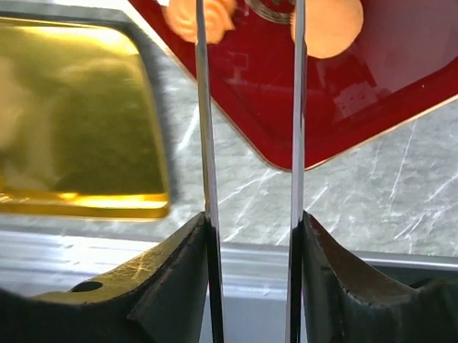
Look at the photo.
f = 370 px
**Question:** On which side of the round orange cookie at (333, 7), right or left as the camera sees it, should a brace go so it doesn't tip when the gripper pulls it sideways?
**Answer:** left

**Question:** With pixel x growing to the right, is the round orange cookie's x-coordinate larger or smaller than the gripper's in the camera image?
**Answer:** larger

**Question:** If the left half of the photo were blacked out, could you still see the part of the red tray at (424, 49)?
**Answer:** yes

